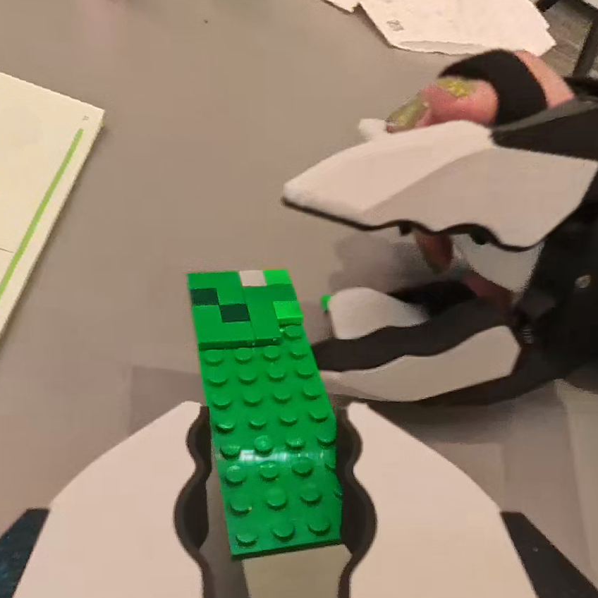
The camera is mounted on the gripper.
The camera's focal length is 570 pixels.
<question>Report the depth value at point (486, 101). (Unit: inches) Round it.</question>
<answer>~8 in</answer>
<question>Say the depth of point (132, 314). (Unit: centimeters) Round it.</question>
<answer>~21 cm</answer>
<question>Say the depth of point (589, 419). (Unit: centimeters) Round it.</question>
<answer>~28 cm</answer>
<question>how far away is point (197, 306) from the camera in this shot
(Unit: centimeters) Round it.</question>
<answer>~17 cm</answer>
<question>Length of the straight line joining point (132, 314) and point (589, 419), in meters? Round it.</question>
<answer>~0.22 m</answer>
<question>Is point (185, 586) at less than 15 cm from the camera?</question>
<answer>yes</answer>
